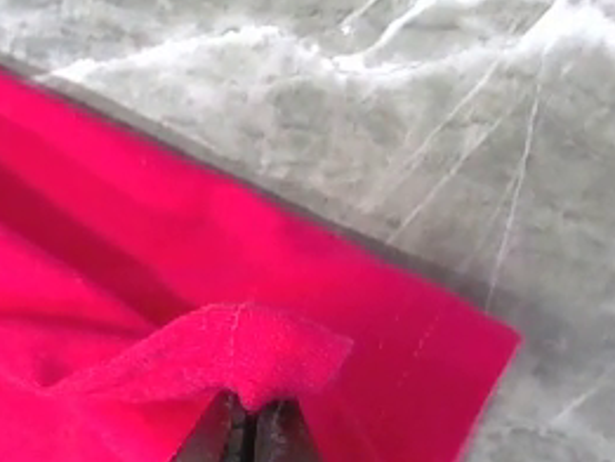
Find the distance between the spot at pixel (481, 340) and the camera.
197 mm

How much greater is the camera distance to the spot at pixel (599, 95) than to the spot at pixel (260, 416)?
51 mm

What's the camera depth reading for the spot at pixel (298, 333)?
141 mm

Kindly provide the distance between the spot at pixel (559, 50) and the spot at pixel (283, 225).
66 mm

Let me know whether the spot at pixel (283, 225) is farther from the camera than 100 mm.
yes

